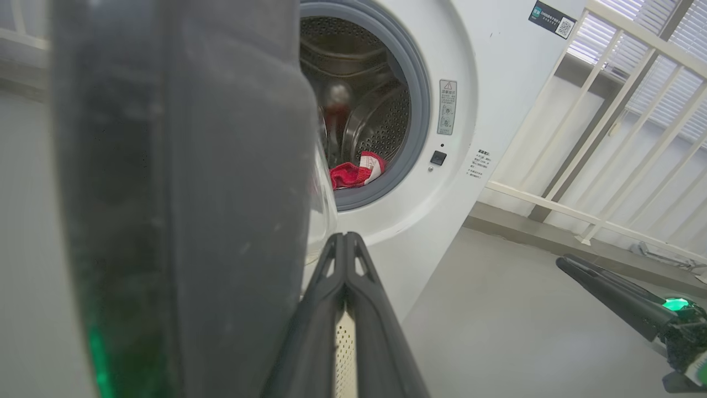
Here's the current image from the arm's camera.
[request] I need to know: is the white railing seen at (607, 138) over 2.4 feet from the camera? Answer yes or no.
[reply] Yes.
[request] Which of the two, the point at (637, 111) or the point at (544, 24), is further from the camera? Reply in plain English.
[reply] My answer is the point at (637, 111).
[request] If you measured straight from the white railing seen at (607, 138) to the point at (565, 125) with a ruler, what would you get? Round it. Reply in plain English.
[reply] Approximately 1 foot.
[request] Find the distance between the point at (496, 195) and the camera. Round it. Reply in plain English.
[reply] 5 feet or so.
[request] Camera-wise, the point at (606, 254) or the point at (513, 108), which is closer? Reply in plain English.
[reply] The point at (513, 108) is closer.
[request] i need the depth for the point at (565, 125)
Round it. Reply in plain English.
[reply] That's 4 feet.
